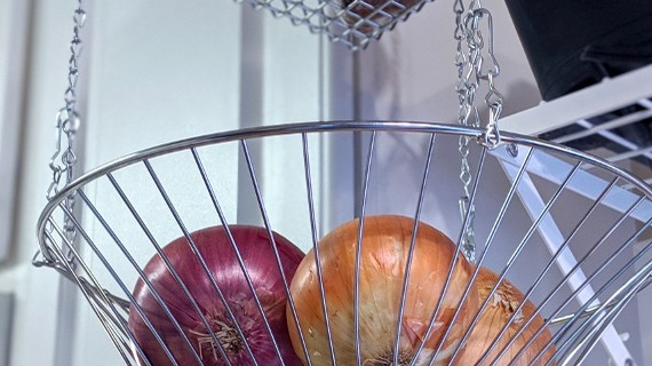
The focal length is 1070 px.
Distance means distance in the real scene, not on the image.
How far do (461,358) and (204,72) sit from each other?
0.47 m

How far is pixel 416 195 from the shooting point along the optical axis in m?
0.81

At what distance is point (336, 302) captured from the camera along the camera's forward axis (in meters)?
0.47

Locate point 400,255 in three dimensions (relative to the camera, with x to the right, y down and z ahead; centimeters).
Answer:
(3, 3, 47)

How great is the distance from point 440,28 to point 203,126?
0.20 metres

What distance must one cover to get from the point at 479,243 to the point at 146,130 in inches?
11.7

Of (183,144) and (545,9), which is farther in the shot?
(545,9)

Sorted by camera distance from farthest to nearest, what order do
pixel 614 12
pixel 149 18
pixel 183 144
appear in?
pixel 149 18 → pixel 614 12 → pixel 183 144

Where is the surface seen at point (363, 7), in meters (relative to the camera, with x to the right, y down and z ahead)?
(0.02, -0.12, 0.72)

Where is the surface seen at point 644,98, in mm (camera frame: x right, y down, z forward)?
(175, -46, 584)

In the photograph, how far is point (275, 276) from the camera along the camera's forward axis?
508mm

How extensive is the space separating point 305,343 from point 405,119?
1.29 ft

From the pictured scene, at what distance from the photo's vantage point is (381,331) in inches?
18.0

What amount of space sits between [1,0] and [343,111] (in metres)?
0.43

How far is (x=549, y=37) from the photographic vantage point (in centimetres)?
66

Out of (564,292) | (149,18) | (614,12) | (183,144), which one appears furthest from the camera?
(149,18)

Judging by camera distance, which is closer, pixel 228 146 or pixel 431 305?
pixel 431 305

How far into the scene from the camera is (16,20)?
3.44 feet

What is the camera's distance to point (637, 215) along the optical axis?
700mm

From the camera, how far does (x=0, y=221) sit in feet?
3.23

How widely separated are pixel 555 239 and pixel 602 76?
11 cm

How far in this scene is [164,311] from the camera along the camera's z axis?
0.50 metres

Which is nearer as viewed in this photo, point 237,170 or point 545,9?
point 545,9
